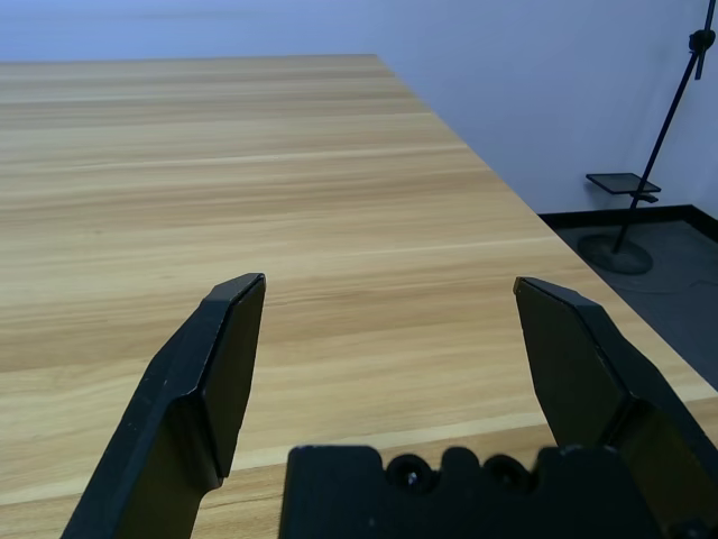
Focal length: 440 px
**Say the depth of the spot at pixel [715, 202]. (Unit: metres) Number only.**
1.709

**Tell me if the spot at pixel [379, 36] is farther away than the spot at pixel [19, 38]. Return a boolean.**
true

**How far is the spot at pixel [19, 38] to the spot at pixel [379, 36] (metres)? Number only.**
0.792

